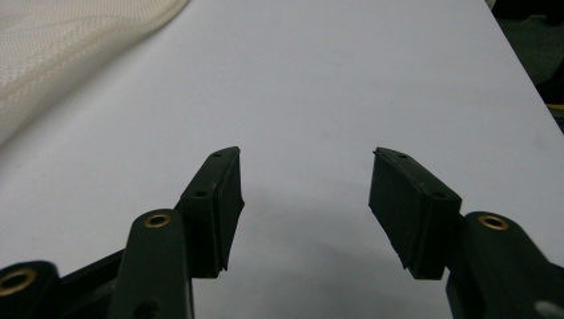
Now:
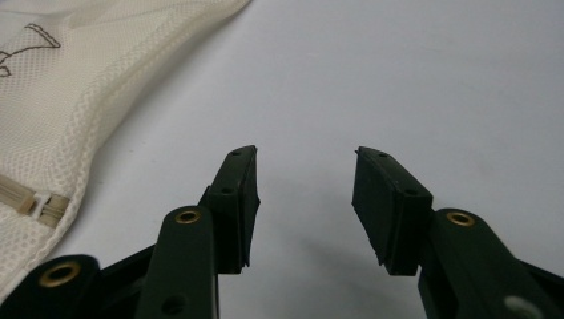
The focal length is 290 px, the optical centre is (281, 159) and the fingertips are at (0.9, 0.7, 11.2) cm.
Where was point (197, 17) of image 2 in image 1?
[107, 31]
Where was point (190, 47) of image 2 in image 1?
[102, 60]
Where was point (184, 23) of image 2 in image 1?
[91, 35]
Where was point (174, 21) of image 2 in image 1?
[80, 33]
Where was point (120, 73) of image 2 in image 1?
[6, 82]
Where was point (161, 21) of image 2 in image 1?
[65, 33]
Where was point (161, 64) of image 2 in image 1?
[64, 76]
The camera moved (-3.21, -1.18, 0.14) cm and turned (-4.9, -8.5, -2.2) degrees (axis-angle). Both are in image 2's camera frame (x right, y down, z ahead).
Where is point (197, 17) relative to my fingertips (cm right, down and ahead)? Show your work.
In image 1: (107, 31)
Lens distortion: small
Corrected for the turn = (107, 31) rotated by (4.9, 8.5, 2.2) degrees = (161, 5)
Shift in x = 161 - 197 = -36 px
Pixels from centre = 161 - 281 = -120 px
Depth = (focal length * move right - pixels from centre * move ahead) / shift = (290 * (-3.21) - (-120) * 0.14) / (-36) = (-930.9 - (-16.8)) / (-36) = -914.1 / (-36) = 25.4 cm
Right of the camera = (x - centre x) * depth / focal length = (197 - 281) * 25.4 / 290 = -7.4 cm
Down from the camera = (y - centre y) * depth / focal length = (17 - 159) * 25.4 / 290 = -12.4 cm
Offset = (right, down, depth) - fingertips = (-7.4, -12.4, 25.4) - (0.9, 0.7, 11.2) = (-8.3, -13.1, 14.2) cm
Between the fingers? no
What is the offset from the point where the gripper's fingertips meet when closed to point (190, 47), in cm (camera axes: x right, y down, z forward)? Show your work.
In image 1: (102, 60)
Lens distortion: small
Corrected for the turn = (102, 60) rotated by (4.9, 8.5, 2.2) degrees = (156, 34)
Shift in x = 156 - 190 = -34 px
Pixels from centre = 156 - 281 = -125 px
Depth = (focal length * move right - pixels from centre * move ahead) / shift = (290 * (-3.21) - (-125) * 0.14) / (-34) = (-930.9 - (-17.5)) / (-34) = -913.4 / (-34) = 26.9 cm
Right of the camera = (x - centre x) * depth / focal length = (190 - 281) * 26.9 / 290 = -8.4 cm
Down from the camera = (y - centre y) * depth / focal length = (47 - 159) * 26.9 / 290 = -10.4 cm
Offset = (right, down, depth) - fingertips = (-8.4, -10.4, 26.9) - (0.9, 0.7, 11.2) = (-9.3, -11.1, 15.7) cm
Between the fingers? no
